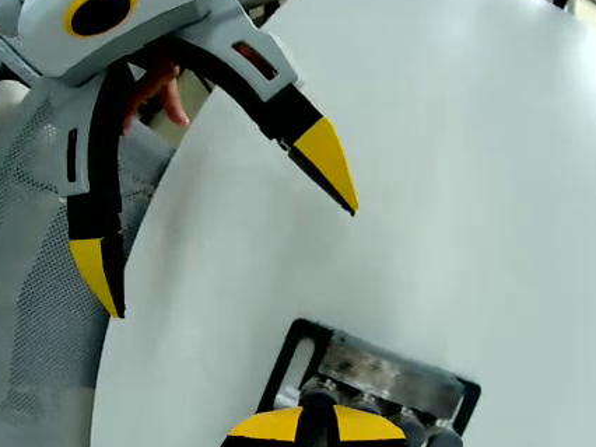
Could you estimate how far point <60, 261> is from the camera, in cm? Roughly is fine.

approximately 22 centimetres

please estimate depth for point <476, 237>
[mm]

approximately 189 millimetres

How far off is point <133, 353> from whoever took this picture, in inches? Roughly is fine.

approximately 8 inches

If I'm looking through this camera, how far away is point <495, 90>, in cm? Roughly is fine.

approximately 23 centimetres

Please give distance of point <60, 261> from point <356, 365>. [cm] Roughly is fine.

approximately 28 centimetres

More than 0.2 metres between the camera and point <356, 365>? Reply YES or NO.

NO

